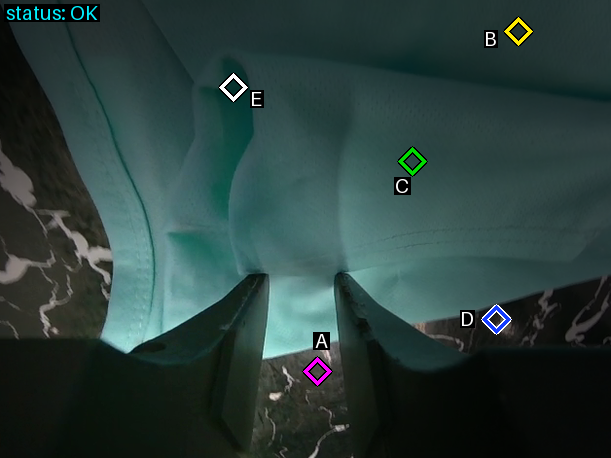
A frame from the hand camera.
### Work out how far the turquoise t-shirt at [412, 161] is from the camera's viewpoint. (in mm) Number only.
128

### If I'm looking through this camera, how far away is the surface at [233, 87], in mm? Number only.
111

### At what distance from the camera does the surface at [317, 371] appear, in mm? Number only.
195

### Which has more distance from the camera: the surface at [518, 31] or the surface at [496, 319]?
surface at [496, 319]

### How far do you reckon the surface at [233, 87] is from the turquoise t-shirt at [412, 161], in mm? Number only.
63

